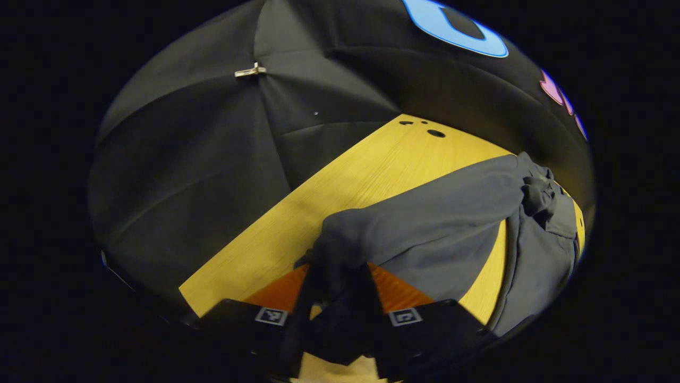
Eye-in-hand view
Operator: Which is at a greater distance from the camera, the point at x=452, y=181 or the point at x=372, y=80?
Robot: the point at x=372, y=80
Operator: Which is at a greater distance from the camera, the point at x=202, y=251 or the point at x=399, y=262?
Robot: the point at x=202, y=251
Operator: Which is at a greater distance from the camera, the point at x=237, y=84 or the point at x=398, y=183?
Robot: the point at x=237, y=84
Operator: Tell me how far into the scene the point at x=200, y=206 sits, measured from the camera. (Unit: cm)
Robot: around 38.6 cm
Operator: Tell me how far it is between the point at x=237, y=84 and the point at x=399, y=262. (Unit: cm)
Robot: around 57.3 cm
Operator: how far is it the point at x=202, y=251 to the point at x=372, y=80
(Unit: cm)
Robot: around 85.0 cm
Operator: Estimate the true distance between the point at x=200, y=206 and the point at x=398, y=183. (Unit: cm)
Robot: around 53.0 cm
